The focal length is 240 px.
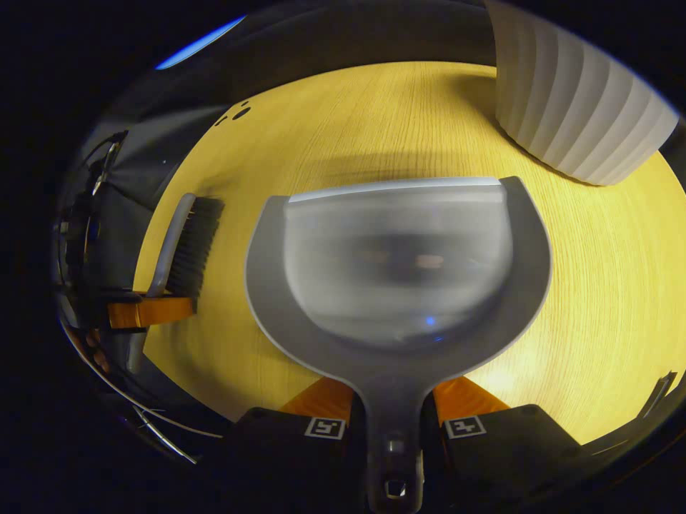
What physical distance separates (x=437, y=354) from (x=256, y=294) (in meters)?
0.114

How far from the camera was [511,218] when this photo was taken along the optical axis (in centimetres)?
12.0

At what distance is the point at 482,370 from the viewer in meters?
0.110

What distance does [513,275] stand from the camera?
0.111 meters

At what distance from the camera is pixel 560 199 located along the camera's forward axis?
116mm

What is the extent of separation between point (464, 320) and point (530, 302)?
43 millimetres

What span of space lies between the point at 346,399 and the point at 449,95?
319 millimetres

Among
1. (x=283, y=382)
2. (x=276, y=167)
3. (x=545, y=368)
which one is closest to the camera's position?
(x=545, y=368)

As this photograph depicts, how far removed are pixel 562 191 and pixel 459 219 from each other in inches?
4.46

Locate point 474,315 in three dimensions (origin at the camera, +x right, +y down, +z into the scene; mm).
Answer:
(79, 41, 117)

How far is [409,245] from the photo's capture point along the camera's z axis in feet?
0.453

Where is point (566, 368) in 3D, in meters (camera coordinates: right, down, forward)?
(0.156, 0.095, 0.084)

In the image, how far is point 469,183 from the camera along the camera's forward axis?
128 millimetres

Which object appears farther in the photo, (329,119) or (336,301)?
(329,119)

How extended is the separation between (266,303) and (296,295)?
0.026 metres

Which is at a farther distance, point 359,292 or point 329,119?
point 329,119

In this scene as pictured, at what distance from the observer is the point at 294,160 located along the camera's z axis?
0.201 meters

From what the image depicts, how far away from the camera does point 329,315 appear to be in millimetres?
144

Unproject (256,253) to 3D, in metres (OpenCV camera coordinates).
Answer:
(-0.058, -0.003, 0.144)

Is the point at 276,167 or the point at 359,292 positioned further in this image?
the point at 276,167

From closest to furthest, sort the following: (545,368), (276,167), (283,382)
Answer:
(545,368)
(283,382)
(276,167)

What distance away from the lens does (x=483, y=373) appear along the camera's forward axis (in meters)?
0.109

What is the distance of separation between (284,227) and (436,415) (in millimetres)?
161
